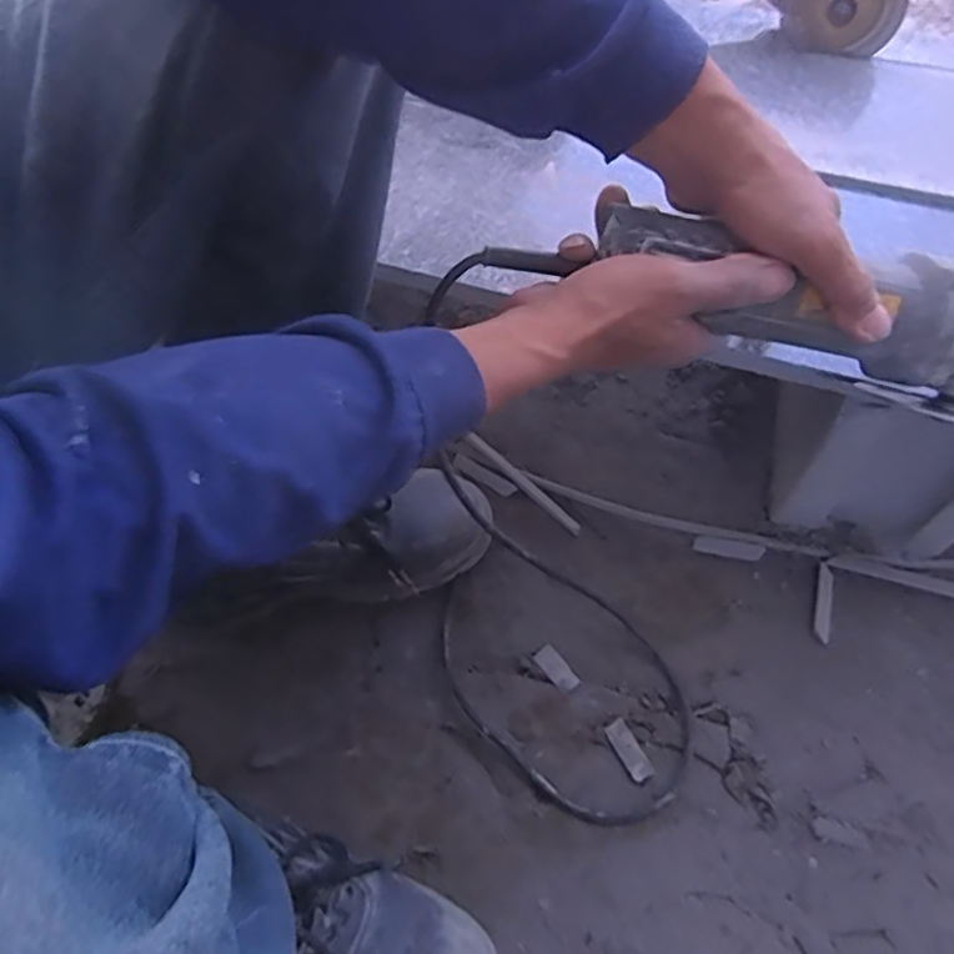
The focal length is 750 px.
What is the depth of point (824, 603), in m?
0.622
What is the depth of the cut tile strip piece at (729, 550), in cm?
65.7
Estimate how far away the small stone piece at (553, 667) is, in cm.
60.7
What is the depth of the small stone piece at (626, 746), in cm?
57.1
